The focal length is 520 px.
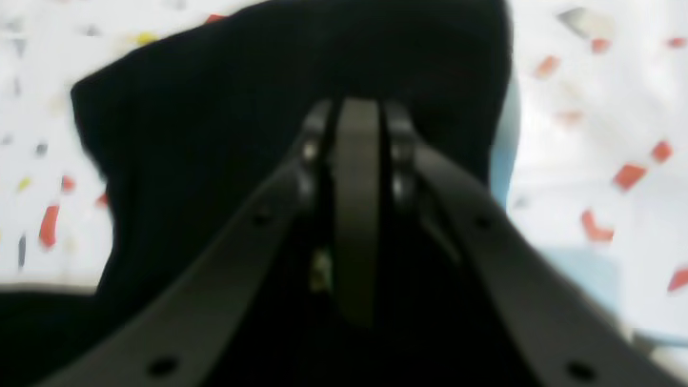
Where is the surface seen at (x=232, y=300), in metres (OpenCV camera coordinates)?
(-0.015, 0.014, 0.070)

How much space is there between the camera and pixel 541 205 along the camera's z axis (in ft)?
0.544

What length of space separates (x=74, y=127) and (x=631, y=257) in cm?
21.8

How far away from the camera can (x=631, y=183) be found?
0.514ft

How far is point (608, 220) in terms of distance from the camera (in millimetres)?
159

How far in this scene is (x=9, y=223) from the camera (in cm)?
23.9

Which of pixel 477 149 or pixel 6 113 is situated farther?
pixel 6 113

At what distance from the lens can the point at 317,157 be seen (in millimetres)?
102

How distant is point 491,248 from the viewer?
0.078 m

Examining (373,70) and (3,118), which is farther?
(3,118)

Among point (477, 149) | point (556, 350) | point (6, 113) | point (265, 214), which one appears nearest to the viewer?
point (556, 350)

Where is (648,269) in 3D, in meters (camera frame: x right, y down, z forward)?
(0.094, 0.023, 0.156)

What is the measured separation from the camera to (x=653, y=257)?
15.5 cm

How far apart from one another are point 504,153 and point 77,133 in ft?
0.571

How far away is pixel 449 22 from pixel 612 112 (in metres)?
0.058

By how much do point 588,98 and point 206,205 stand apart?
0.132 metres

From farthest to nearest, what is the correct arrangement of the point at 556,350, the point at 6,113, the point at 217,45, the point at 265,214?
the point at 6,113, the point at 217,45, the point at 265,214, the point at 556,350

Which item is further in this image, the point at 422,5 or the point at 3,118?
the point at 3,118

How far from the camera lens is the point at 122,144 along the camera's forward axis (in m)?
0.197

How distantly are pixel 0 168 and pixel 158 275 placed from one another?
0.108 meters

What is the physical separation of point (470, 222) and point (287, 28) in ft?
0.385

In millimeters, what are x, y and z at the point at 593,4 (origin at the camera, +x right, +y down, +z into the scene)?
(79, -60, 159)

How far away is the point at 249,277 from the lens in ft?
0.244
